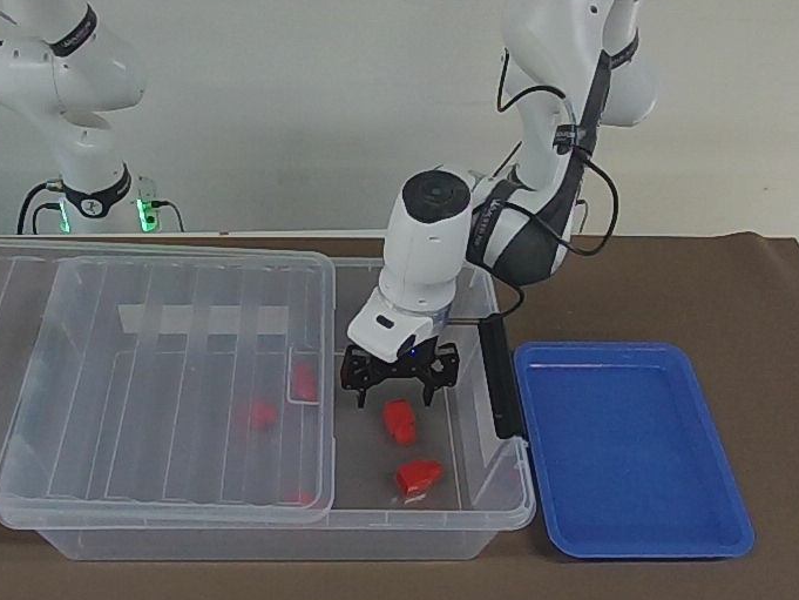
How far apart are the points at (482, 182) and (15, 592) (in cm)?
73.3
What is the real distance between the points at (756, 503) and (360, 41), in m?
1.235
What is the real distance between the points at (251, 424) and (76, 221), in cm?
72.1
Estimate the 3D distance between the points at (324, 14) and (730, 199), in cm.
127.9
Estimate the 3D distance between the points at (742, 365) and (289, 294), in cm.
71.4
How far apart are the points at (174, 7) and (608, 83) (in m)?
1.108
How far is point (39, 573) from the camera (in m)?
0.894
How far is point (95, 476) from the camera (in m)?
0.766
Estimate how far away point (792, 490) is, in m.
0.985
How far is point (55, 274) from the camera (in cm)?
94.5
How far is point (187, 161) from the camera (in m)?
1.858
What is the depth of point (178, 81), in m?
1.681
